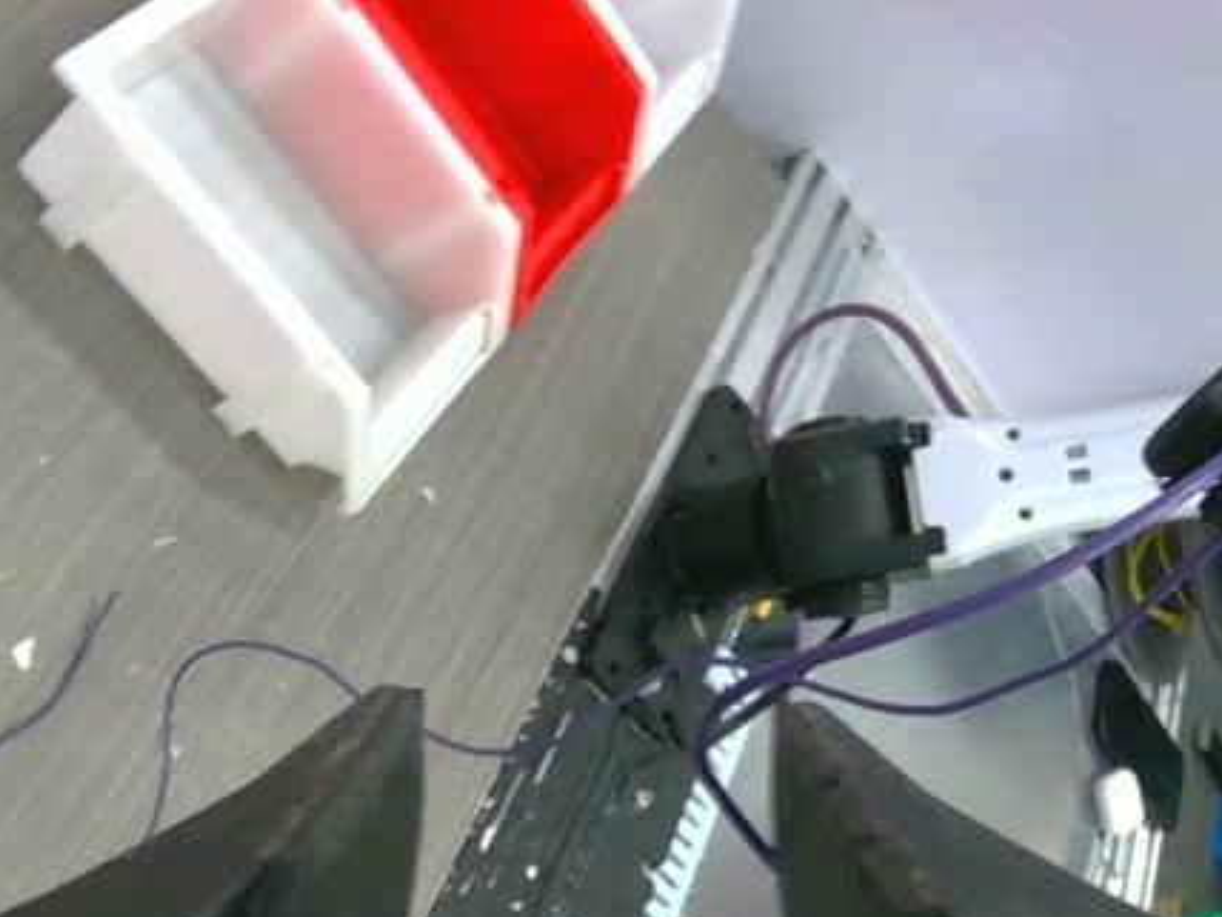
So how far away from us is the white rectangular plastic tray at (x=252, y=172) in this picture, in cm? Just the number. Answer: 50.7
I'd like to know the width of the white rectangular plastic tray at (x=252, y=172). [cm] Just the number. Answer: 18.2
